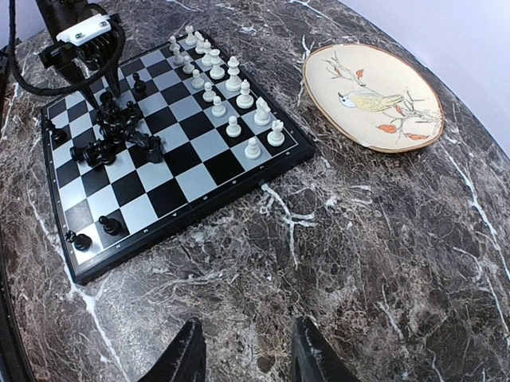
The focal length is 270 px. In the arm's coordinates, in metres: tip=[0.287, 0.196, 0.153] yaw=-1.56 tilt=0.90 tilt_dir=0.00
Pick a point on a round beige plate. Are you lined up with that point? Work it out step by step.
Round beige plate: pixel (370, 95)
Where the gripper would land if lowered straight down: (246, 322)
Error right in the image: about 0.166 m
Error up in the image: about 0.263 m
Image right, in the arm's axes = (cos(yaw), sin(yaw)) = (cos(-1.56), sin(-1.56)) = (0.011, -1.000)
Image up, in the arm's axes = (-sin(yaw), cos(yaw)) = (1.000, 0.011)
Move = error right * image right + error up * image up = 0.166 * (0.011, -1.000) + 0.263 * (1.000, 0.011) = (0.265, -0.163) m
New position = tip + move = (0.287, 0.196) + (0.265, -0.163) = (0.552, 0.033) m
Length of the move = sqrt(0.265^2 + (-0.163)^2) = 0.311 m
Lined up (within 0.02 m)? 0.311 >= 0.02, so no
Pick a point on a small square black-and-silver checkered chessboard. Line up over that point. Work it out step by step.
Small square black-and-silver checkered chessboard: pixel (205, 171)
Where the gripper would land if lowered straight down: (246, 322)
Error right in the image: about -0.039 m
Error up in the image: about 0.141 m
Image right, in the arm's axes = (cos(yaw), sin(yaw)) = (cos(-1.56), sin(-1.56)) = (0.011, -1.000)
Image up, in the arm's axes = (-sin(yaw), cos(yaw)) = (1.000, 0.011)
Move = error right * image right + error up * image up = -0.039 * (0.011, -1.000) + 0.141 * (1.000, 0.011) = (0.141, 0.041) m
New position = tip + move = (0.287, 0.196) + (0.141, 0.041) = (0.428, 0.237) m
Length of the move = sqrt(0.141^2 + 0.041^2) = 0.147 m
Lined up to begin with (within 0.02 m)? 0.147 >= 0.02, so no
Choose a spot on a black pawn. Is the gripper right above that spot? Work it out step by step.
Black pawn: pixel (110, 224)
Where the gripper would land if lowered straight down: (246, 322)
Error right in the image: about -0.129 m
Error up in the image: about 0.081 m
Image right, in the arm's axes = (cos(yaw), sin(yaw)) = (cos(-1.56), sin(-1.56)) = (0.011, -1.000)
Image up, in the arm's axes = (-sin(yaw), cos(yaw)) = (1.000, 0.011)
Move = error right * image right + error up * image up = -0.129 * (0.011, -1.000) + 0.081 * (1.000, 0.011) = (0.080, 0.130) m
New position = tip + move = (0.287, 0.196) + (0.080, 0.130) = (0.367, 0.326) m
Length of the move = sqrt(0.080^2 + 0.130^2) = 0.153 m
Lined up (within 0.02 m)? 0.153 >= 0.02, so no
